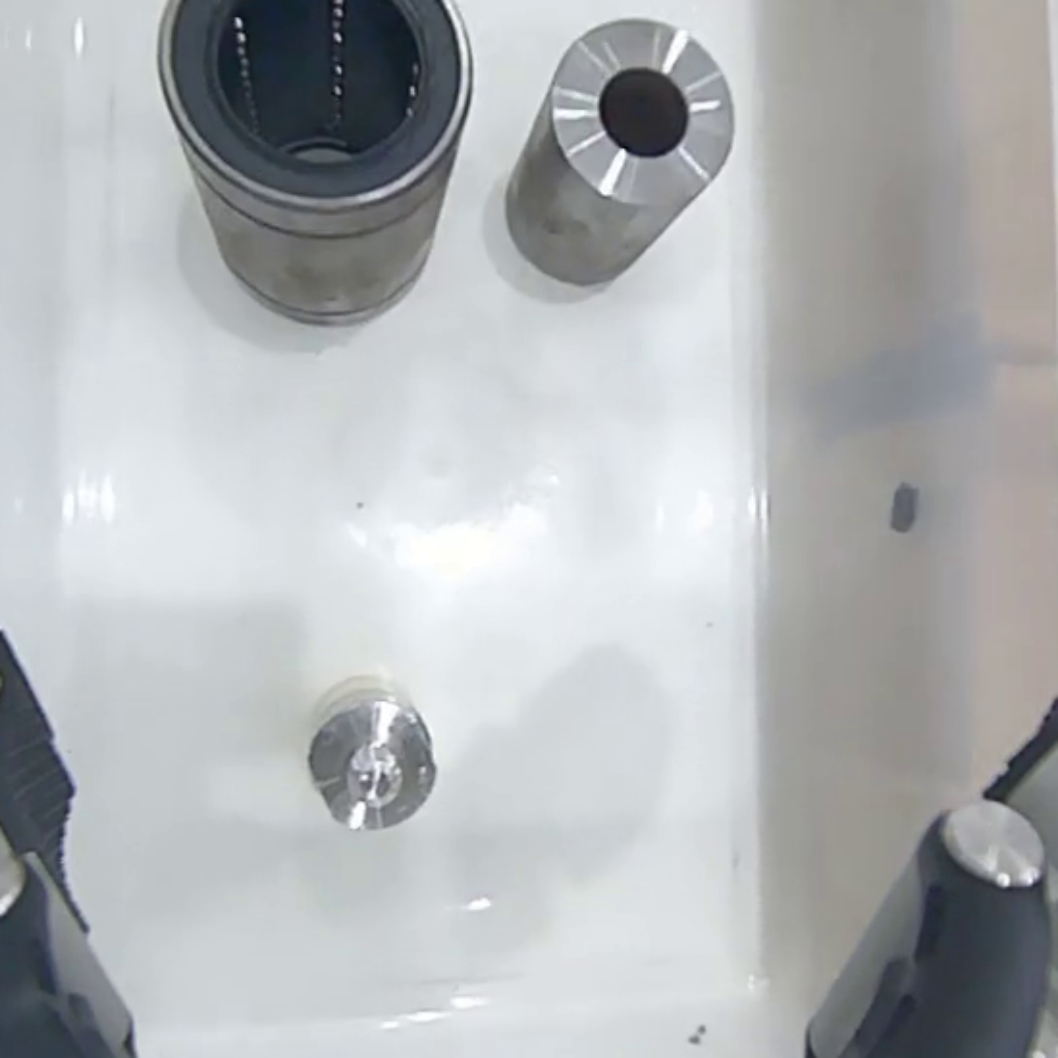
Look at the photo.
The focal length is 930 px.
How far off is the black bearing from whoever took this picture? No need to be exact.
19cm.
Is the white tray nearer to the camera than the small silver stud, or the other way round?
The small silver stud.
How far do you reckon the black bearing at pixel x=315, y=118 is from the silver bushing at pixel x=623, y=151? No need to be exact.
6cm.
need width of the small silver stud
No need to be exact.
2cm.
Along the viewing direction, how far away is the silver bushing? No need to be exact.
19cm.
